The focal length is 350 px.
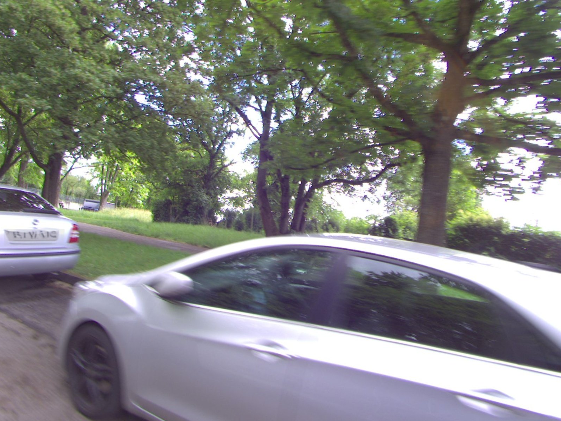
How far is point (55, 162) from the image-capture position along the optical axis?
11.4 meters

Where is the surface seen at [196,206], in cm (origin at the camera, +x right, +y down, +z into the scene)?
(-633, -28, 2612)

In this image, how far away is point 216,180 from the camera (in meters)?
27.0

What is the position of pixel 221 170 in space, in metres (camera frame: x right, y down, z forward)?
(-4.64, -3.02, 27.31)

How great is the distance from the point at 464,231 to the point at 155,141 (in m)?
12.1

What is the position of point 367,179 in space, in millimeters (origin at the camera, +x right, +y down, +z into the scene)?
(3598, -1235, 14444)

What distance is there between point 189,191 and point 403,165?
1704 centimetres

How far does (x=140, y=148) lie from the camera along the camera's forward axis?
9.64 metres

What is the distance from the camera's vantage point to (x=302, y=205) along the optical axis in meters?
16.8

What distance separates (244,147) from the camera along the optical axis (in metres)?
25.8

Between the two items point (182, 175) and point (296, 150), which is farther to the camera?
point (182, 175)

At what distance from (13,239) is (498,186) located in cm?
738

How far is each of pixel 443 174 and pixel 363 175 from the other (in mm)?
9167

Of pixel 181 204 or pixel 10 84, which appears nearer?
pixel 10 84

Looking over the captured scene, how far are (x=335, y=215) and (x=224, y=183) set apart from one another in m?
9.78

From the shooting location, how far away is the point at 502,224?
13188mm

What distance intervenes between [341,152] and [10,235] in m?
5.64

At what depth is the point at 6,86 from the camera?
719cm

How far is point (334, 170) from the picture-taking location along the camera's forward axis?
486 inches

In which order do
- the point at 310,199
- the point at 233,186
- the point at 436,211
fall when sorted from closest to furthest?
the point at 436,211, the point at 310,199, the point at 233,186

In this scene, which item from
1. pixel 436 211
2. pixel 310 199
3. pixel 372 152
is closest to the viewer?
pixel 436 211

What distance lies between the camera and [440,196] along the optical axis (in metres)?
5.38

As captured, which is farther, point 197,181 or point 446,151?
point 197,181
